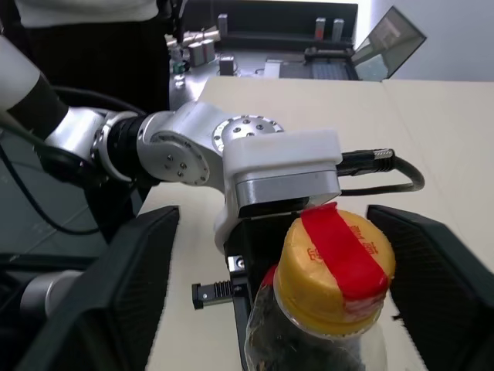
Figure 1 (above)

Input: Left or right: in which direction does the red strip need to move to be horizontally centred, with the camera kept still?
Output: left
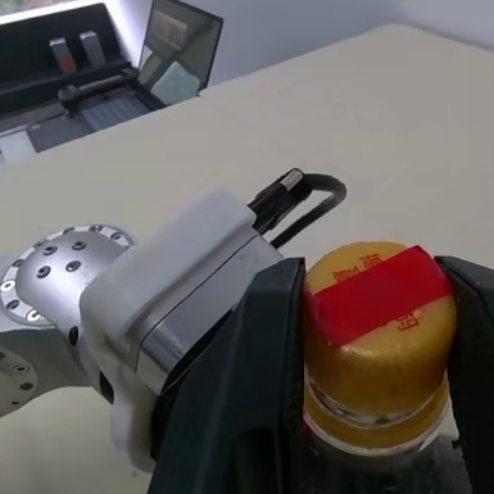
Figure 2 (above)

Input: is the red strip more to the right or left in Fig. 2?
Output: right
